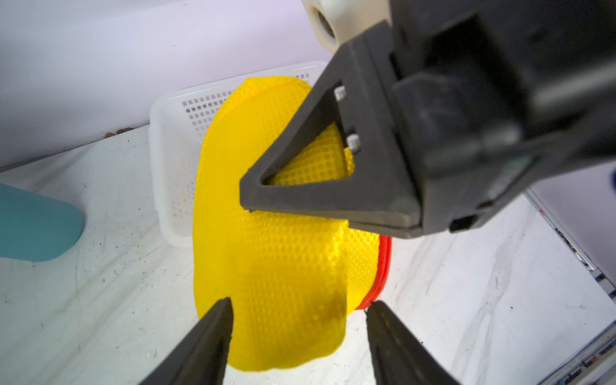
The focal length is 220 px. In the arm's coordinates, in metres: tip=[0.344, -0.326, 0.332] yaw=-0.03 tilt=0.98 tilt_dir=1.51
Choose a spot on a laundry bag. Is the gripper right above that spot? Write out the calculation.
Laundry bag: at (283, 260)
Going straight down, the gripper lands at: (302, 312)
Gap right in the image ≈ -0.010 m
Gap up in the image ≈ 0.022 m
Image right, in the arm's axes = (cos(yaw), sin(yaw)) = (cos(-0.03), sin(-0.03)) = (1.000, -0.030)
Image up, in the arm's axes = (-sin(yaw), cos(yaw)) = (0.030, 1.000)
Move = gap right × image right + gap up × image up = -0.010 × (1.000, -0.030) + 0.022 × (0.030, 1.000) = (-0.009, 0.022) m
Goal = tip + move = (0.344, -0.326) + (-0.009, 0.022) = (0.335, -0.304) m
Distance to move = √((-0.009)² + 0.022²) = 0.024 m
Lined up (within 0.02 m)? 0.024 ≥ 0.02, so no
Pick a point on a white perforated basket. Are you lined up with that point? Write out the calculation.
White perforated basket: at (166, 133)
Going straight down, the gripper lands at: (302, 312)
Gap right in the image ≈ -0.228 m
Gap up in the image ≈ 0.263 m
Image right, in the arm's axes = (cos(yaw), sin(yaw)) = (cos(-0.03), sin(-0.03)) = (1.000, -0.030)
Image up, in the arm's axes = (-sin(yaw), cos(yaw)) = (0.030, 1.000)
Move = gap right × image right + gap up × image up = -0.228 × (1.000, -0.030) + 0.263 × (0.030, 1.000) = (-0.220, 0.270) m
Goal = tip + move = (0.344, -0.326) + (-0.220, 0.270) = (0.124, -0.056) m
Distance to move = √((-0.220)² + 0.270²) = 0.348 m
Lined up (within 0.02 m)? 0.348 ≥ 0.02, so no
